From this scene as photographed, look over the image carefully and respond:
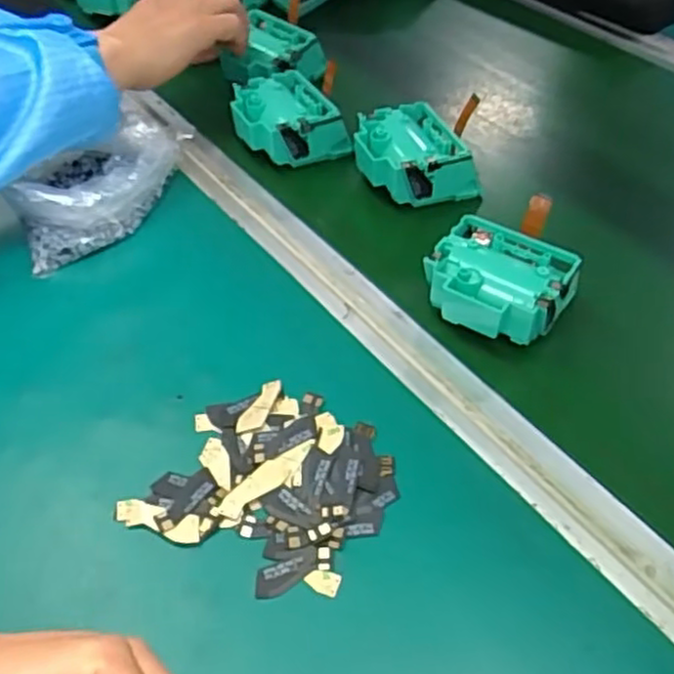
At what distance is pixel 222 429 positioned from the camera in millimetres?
365

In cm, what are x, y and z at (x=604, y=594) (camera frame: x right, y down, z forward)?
(11.6, 11.1, 31.1)

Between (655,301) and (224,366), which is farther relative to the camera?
(655,301)

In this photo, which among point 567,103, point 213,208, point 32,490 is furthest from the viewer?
point 567,103

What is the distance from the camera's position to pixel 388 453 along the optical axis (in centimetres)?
35.7

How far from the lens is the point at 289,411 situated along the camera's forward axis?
373mm

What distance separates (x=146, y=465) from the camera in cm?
35.2

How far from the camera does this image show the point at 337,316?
429 mm

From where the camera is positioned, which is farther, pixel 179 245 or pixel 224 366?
pixel 179 245

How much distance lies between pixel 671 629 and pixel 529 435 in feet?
0.35

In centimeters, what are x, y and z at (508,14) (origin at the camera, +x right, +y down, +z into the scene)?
(18.3, -34.6, 76.9)

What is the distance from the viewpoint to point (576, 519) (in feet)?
1.10

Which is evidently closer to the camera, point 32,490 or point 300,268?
point 32,490

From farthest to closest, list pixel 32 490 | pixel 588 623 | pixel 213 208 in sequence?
pixel 213 208 → pixel 32 490 → pixel 588 623

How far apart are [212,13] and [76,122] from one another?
0.15 metres

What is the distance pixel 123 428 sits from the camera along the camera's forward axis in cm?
37.2

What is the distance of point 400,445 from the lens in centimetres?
36.1

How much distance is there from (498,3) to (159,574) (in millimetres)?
712

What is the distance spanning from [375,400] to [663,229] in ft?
0.94

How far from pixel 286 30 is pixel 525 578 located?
49.5 cm

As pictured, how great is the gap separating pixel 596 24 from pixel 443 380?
0.53 m

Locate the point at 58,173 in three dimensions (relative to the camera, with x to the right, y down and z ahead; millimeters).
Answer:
(-202, -118, 520)

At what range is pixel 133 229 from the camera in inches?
18.97
